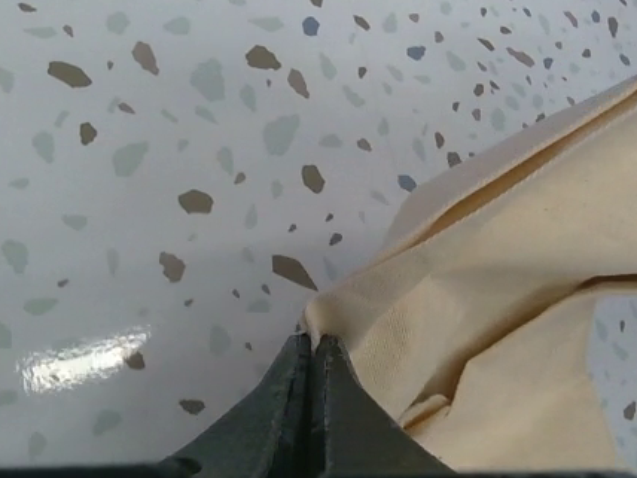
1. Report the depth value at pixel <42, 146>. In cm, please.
29.3 cm
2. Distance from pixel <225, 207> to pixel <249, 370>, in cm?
9.0 cm
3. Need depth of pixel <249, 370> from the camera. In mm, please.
311 mm
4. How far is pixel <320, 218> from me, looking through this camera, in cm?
35.4 cm
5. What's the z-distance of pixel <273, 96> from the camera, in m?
0.361 m
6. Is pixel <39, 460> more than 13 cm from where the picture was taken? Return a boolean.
true
